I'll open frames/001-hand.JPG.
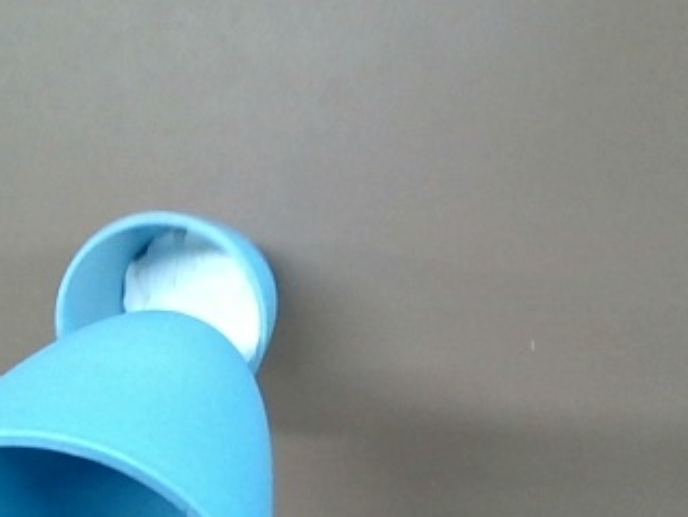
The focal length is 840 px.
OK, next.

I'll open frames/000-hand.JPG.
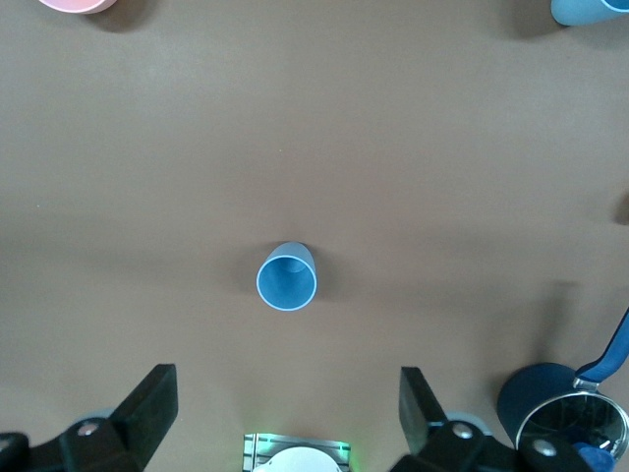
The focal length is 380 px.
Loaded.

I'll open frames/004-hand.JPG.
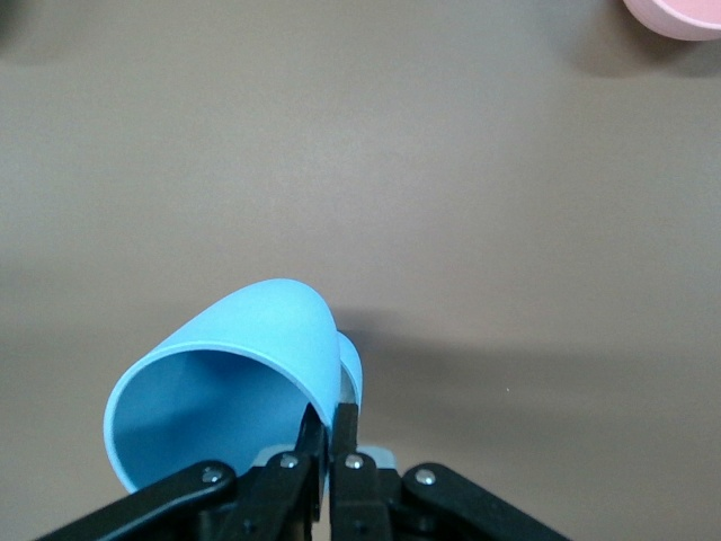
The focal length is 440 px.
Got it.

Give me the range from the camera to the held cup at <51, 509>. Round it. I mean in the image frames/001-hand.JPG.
8 in

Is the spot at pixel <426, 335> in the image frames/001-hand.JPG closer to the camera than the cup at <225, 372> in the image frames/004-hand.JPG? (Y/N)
N

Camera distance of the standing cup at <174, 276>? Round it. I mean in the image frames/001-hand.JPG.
14 in

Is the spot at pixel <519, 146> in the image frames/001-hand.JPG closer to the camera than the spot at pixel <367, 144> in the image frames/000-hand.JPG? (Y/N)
Y

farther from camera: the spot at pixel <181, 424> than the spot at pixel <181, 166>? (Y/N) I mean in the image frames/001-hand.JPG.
N

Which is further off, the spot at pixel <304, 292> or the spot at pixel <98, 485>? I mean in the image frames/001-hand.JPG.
the spot at pixel <304, 292>

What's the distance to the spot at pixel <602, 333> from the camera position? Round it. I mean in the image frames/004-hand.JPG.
14 in

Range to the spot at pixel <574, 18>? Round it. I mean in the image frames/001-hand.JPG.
16 in

